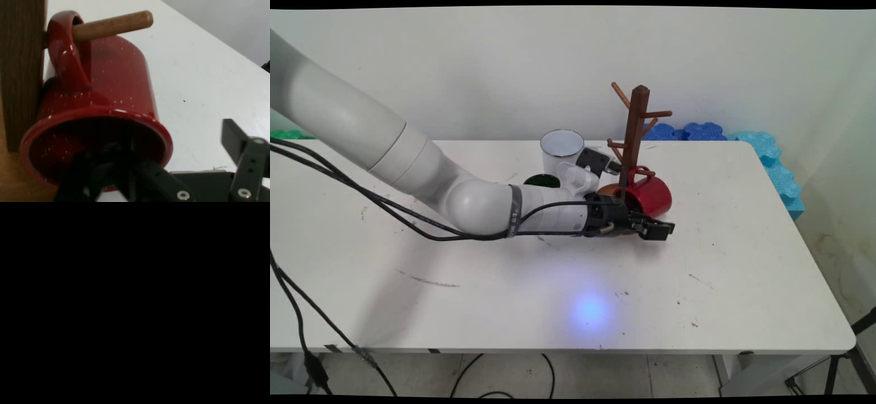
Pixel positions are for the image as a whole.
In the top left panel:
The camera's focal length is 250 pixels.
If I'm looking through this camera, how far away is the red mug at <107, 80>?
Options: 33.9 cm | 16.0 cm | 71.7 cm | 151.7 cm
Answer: 16.0 cm
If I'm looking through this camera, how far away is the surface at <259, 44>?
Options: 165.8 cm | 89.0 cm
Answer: 89.0 cm
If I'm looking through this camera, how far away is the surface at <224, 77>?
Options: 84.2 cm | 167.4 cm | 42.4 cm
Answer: 42.4 cm
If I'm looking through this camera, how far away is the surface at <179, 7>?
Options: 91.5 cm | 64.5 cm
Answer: 91.5 cm
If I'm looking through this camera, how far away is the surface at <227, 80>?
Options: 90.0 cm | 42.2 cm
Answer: 42.2 cm
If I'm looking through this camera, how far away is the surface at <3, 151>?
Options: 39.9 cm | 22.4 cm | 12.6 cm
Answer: 22.4 cm
